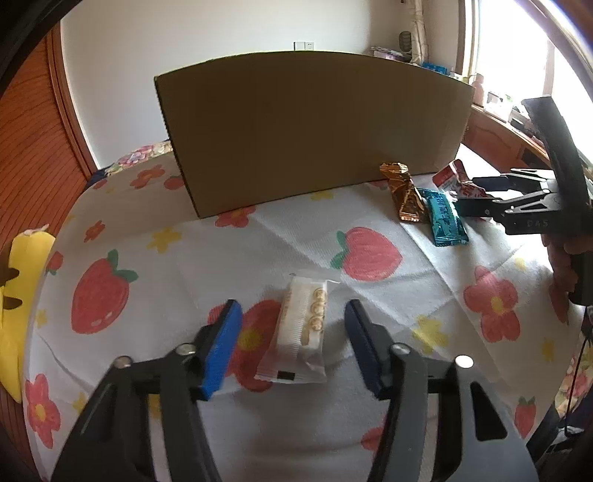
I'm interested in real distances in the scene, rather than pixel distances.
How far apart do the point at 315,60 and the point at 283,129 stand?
53mm

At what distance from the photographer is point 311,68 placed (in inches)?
4.29

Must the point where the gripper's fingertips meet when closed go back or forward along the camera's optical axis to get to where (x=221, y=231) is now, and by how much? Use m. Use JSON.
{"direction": "forward", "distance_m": 0.035}

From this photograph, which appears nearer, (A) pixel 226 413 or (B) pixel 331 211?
(A) pixel 226 413

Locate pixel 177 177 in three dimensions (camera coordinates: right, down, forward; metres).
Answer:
(-0.132, -0.078, 0.225)

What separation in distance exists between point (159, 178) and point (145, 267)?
0.14 meters

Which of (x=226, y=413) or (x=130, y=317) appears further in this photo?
(x=130, y=317)

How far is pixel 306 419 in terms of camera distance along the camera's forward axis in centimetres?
8.3

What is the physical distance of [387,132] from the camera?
16.3 centimetres

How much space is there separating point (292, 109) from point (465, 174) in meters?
0.20

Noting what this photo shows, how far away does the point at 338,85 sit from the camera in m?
0.12

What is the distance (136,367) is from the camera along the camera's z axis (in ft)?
0.20

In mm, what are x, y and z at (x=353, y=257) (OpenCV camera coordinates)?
(38, 8, 146)

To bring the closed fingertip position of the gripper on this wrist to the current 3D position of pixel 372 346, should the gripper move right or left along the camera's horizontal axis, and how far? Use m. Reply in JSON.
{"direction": "right", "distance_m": 0.030}

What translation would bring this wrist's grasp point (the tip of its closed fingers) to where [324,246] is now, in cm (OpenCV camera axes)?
(2.0, -3.5, 2.2)

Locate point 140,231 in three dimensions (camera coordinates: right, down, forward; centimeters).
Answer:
(-13.8, -1.3, 17.0)

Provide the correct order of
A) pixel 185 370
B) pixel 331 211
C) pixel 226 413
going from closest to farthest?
pixel 185 370
pixel 226 413
pixel 331 211

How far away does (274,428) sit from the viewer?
0.08 m

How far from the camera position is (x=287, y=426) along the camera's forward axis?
0.265 ft

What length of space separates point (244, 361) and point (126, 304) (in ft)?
0.31

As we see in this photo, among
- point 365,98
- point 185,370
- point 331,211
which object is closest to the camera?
point 185,370

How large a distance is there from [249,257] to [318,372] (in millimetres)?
85

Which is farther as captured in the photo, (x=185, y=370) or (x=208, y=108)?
(x=208, y=108)

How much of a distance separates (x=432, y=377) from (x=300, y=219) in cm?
13.7

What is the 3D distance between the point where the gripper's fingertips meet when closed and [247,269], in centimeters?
3.8

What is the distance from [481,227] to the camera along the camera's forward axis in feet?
0.53

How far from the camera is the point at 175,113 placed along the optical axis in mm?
106
